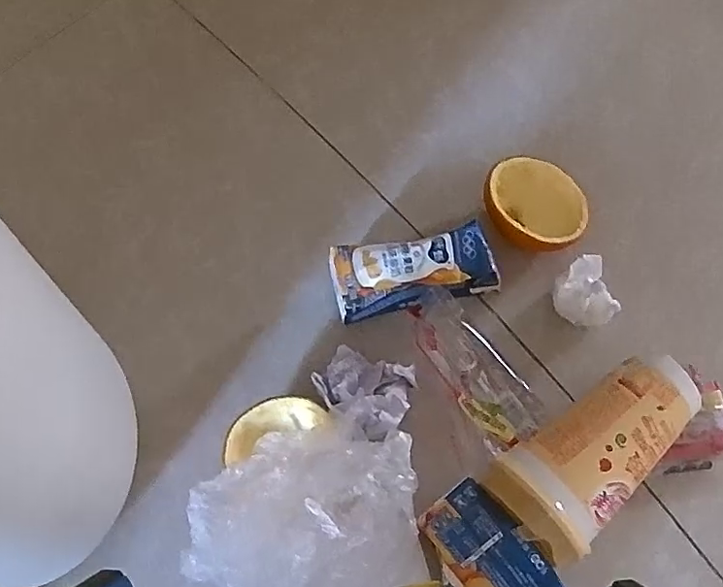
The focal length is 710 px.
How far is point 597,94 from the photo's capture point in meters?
0.57

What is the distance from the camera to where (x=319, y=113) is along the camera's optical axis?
0.58 metres

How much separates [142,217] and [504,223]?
0.28 m

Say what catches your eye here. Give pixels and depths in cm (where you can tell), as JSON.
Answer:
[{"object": "crumpled clear bag", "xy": [299, 556]}, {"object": "clear wrapper", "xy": [474, 381]}, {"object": "yellow cup", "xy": [600, 459], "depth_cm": 38.8}, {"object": "blue pouch", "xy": [415, 265], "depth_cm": 47.2}, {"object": "squashed blue carton", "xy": [498, 575], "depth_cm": 40.6}, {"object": "round yellow lid", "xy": [275, 425], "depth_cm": 44.0}]

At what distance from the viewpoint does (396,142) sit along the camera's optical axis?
1.837ft

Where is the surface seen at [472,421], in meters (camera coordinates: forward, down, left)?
(0.473, 0.085, -0.074)

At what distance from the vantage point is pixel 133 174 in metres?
0.57

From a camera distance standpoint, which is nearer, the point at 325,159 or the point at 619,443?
the point at 619,443

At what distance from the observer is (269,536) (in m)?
0.34

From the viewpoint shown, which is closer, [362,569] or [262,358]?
[362,569]

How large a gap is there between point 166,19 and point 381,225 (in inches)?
12.34

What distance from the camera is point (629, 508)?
0.45m

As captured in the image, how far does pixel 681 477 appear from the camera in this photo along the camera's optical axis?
1.478 feet

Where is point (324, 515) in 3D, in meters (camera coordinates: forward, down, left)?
(0.345, 0.110, 0.019)

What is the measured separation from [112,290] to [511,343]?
0.989 feet

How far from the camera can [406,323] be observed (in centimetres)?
50.1

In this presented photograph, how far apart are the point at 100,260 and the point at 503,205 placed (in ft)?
1.02

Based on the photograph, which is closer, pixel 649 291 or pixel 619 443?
pixel 619 443
